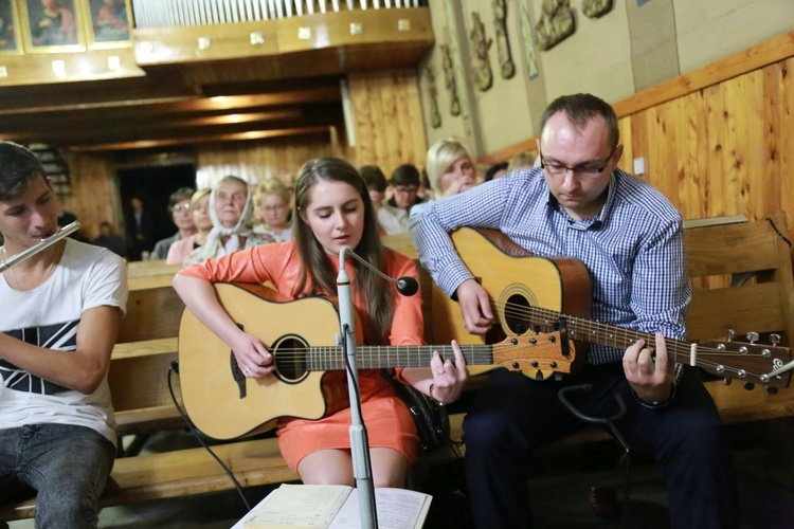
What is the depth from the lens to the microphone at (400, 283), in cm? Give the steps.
Edges: (339, 252), (418, 292)
Actual size across the line of sight ≈ 15.9 cm
Size in pixels = √((418 − 339)² + (292 − 252)²) = 89 px
Focal length ≈ 650 px
Depth = focal length × actual size / size in pixels = 650 × 15.9 / 89 = 116.1 cm
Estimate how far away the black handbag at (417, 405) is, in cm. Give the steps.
Edges: (387, 370), (431, 451)
Actual size across the line of sight ≈ 26.8 cm
Size in pixels = √((431 − 387)² + (451 − 370)²) = 92 px
Depth = focal length × actual size / size in pixels = 650 × 26.8 / 92 = 189.3 cm
